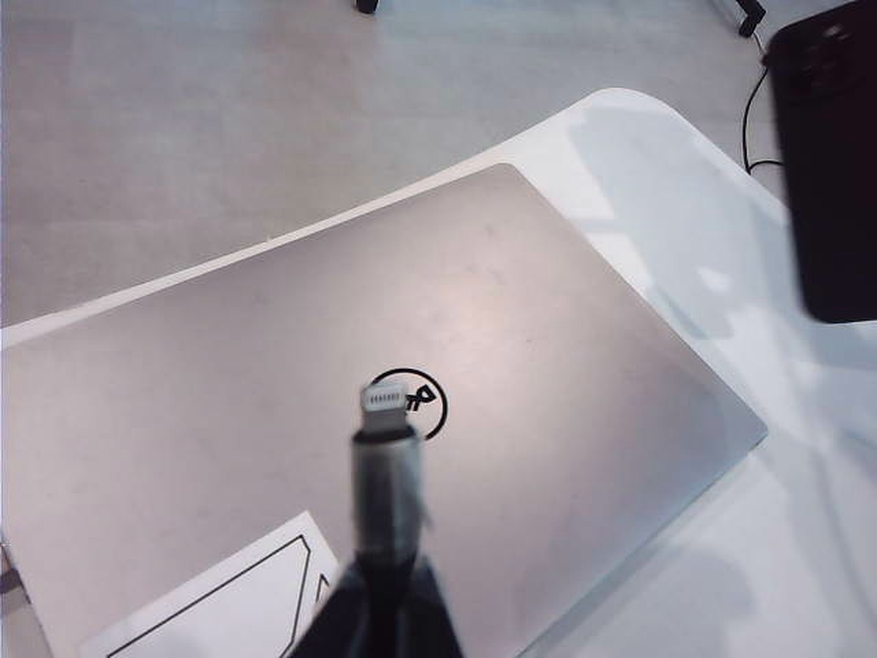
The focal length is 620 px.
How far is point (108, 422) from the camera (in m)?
0.264
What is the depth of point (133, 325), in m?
0.291
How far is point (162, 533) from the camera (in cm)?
24.5
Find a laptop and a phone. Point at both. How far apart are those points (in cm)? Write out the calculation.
Laptop: pixel (184, 418), depth ≈ 27.2 cm
Phone: pixel (820, 61), depth ≈ 32.3 cm
Difference in the image plane ≈ 35.5 cm
Depth difference = 32.3 - 27.2 = 5.1 cm
Straight-line distance = √(difference in the image plane² + depth difference²) = √(35.5² + 5.1²) = 35.9 cm
